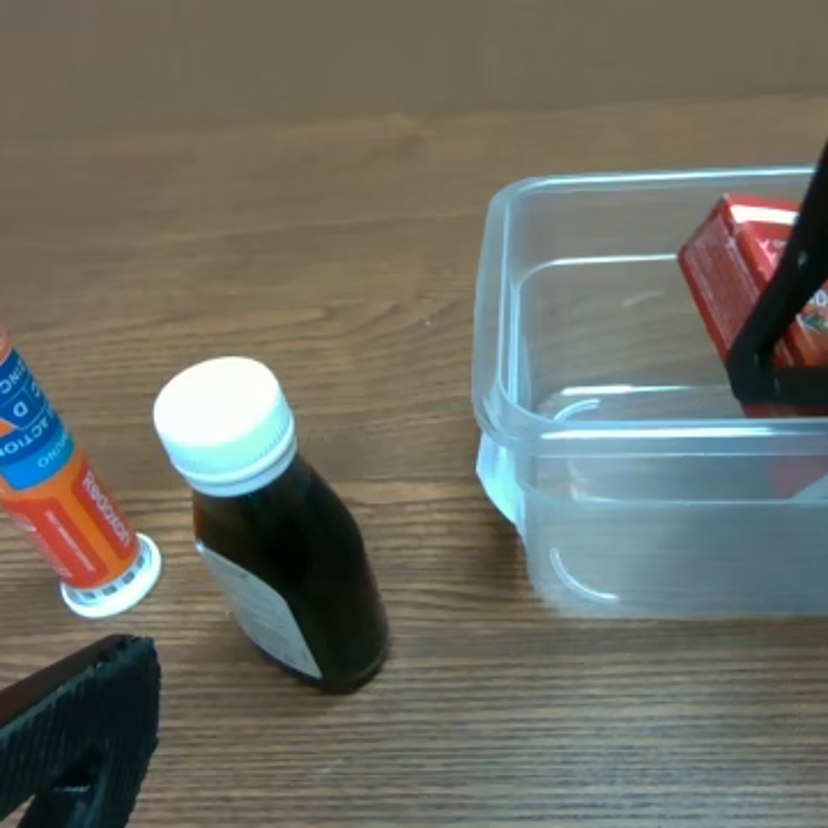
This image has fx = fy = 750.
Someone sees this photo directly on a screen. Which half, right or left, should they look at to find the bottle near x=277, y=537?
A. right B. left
B. left
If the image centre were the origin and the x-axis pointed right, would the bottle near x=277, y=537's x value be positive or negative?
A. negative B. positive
A. negative
